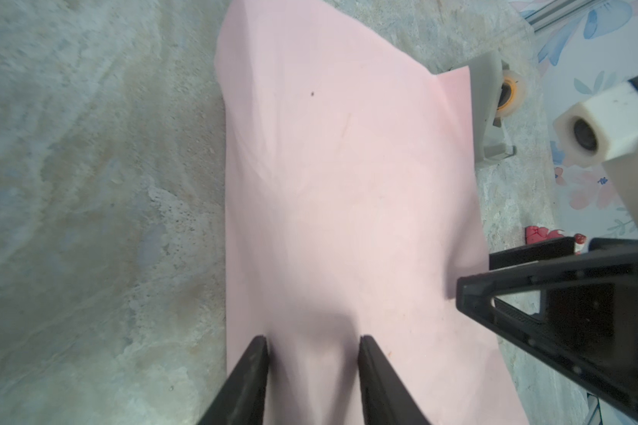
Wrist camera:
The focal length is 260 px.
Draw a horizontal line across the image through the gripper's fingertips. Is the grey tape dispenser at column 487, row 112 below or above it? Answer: above
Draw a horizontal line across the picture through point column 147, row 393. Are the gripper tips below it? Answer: no
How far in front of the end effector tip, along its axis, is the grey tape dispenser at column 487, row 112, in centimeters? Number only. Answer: 23.5
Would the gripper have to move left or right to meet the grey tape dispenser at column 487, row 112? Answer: right
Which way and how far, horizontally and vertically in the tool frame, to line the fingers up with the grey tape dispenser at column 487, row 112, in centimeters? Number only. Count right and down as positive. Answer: (19.5, -4.2)
